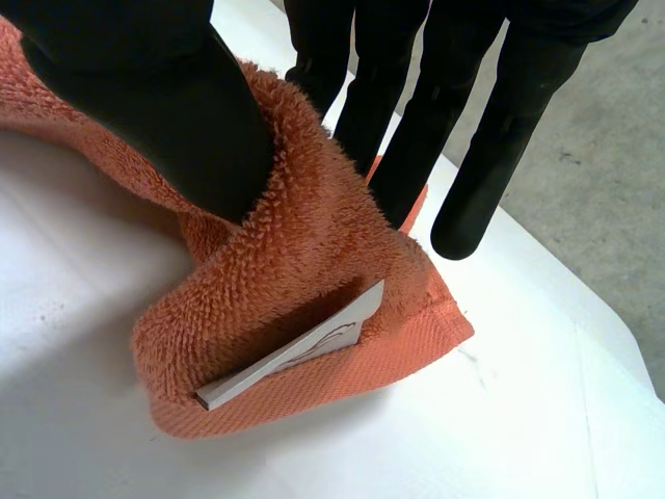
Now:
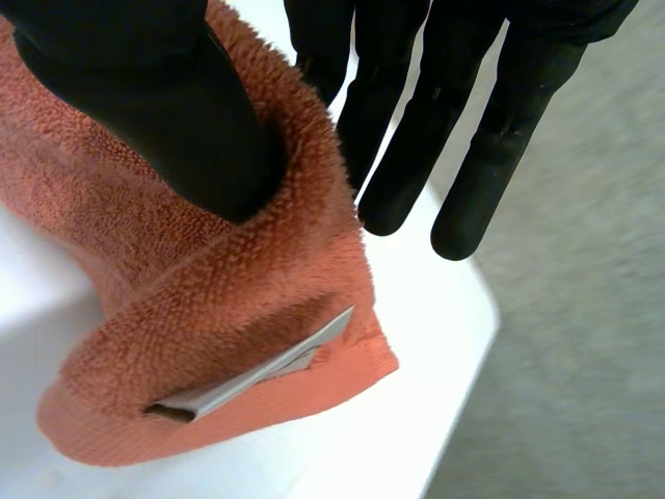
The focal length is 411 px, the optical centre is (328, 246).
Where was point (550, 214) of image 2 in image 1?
[655, 181]
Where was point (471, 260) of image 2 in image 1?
[567, 267]
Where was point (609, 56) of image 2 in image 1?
out of view
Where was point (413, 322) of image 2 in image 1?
[573, 362]
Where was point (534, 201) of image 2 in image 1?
[629, 171]
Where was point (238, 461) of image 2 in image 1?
out of view
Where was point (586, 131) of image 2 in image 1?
out of view
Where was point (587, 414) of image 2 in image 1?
out of view
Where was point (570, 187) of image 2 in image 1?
out of view
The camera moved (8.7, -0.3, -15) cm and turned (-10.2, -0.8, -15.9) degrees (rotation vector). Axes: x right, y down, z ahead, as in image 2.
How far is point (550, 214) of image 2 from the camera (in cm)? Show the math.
Same point in image 1: (655, 181)
Lens distortion: small
With the camera's turn undone = (655, 181) rotated by (10.2, 0.8, 15.9) degrees = (689, 201)
Shift in x = 689 - 550 = 139 px
Pixels from centre = 689 - 328 = 361 px
Depth = (focal length · move right - pixels from centre · move ahead) / shift = (411 · 8.7 - 361 · (-15)) / 139 = (3575.7 - (-5415)) / 139 = 8990.7 / 139 = 64.7 cm
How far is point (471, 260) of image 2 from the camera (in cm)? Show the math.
Same point in image 1: (567, 267)
Lens distortion: small
With the camera's turn undone = (567, 267) rotated by (10.2, 0.8, 15.9) degrees = (568, 260)
Shift in x = 568 - 471 = 97 px
Pixels from centre = 568 - 328 = 240 px
Depth = (focal length · move right - pixels from centre · move ahead) / shift = (411 · 8.7 - 240 · (-15)) / 97 = (3575.7 - (-3600)) / 97 = 7175.7 / 97 = 74.0 cm
